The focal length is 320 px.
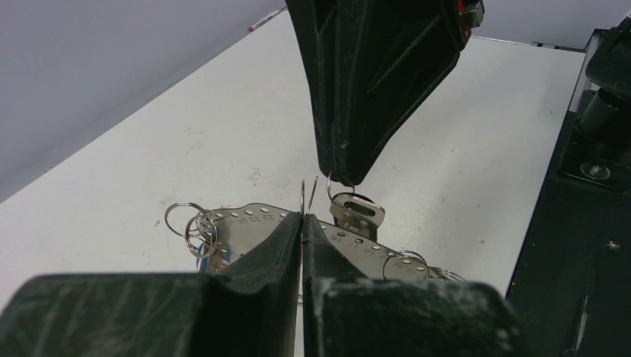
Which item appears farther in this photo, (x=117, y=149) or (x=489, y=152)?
(x=117, y=149)

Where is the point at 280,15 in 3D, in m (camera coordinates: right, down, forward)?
(-0.092, -0.460, 0.880)

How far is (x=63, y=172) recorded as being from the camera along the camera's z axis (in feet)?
1.839

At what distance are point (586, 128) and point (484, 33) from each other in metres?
0.387

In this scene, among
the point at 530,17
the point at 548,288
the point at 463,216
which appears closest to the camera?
the point at 548,288

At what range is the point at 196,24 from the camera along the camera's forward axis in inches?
29.29

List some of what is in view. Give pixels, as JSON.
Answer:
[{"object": "keyring", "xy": [307, 195]}, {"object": "bent perforated steel band", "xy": [246, 219]}, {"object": "silver-headed key", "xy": [357, 212]}]

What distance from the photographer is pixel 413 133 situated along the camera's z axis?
500 mm

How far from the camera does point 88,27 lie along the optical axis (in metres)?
0.573

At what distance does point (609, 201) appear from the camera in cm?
37.5

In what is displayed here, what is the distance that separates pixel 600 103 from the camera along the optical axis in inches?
15.63

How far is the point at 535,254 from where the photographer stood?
0.347 metres

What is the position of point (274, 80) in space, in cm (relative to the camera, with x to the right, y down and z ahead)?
(-8.0, -21.0, 66.2)

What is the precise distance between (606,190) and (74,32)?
2.760 feet

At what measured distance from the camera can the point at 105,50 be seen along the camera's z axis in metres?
0.609

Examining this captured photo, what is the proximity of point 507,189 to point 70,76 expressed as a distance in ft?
2.428

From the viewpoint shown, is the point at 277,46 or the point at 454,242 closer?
the point at 454,242

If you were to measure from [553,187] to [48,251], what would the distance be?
683 mm
